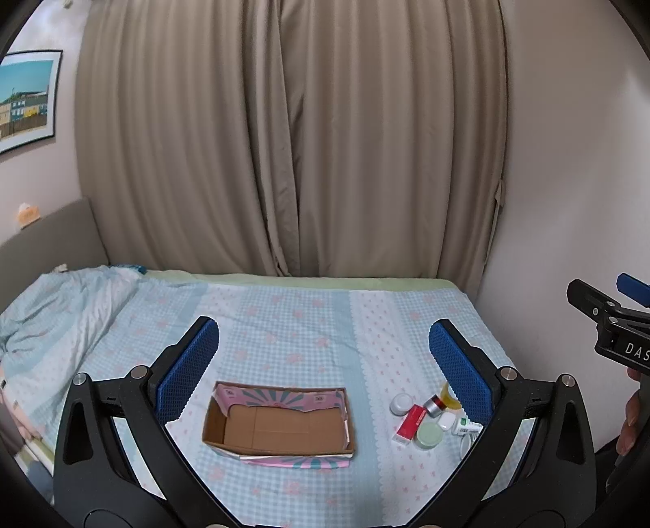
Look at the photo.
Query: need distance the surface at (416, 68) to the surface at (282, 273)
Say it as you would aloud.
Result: forty-two inches
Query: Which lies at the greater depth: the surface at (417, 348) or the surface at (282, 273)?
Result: the surface at (282, 273)
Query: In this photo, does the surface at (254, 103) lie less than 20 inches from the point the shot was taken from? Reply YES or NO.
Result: NO
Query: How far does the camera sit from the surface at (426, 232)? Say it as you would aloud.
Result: forty-one inches
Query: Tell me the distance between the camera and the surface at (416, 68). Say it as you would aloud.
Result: thirty inches
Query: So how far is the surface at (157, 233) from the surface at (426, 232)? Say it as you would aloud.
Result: fifty-one inches
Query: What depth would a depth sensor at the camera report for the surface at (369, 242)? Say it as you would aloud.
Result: forty-two inches
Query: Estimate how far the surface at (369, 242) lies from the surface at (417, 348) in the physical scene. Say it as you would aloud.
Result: nineteen inches
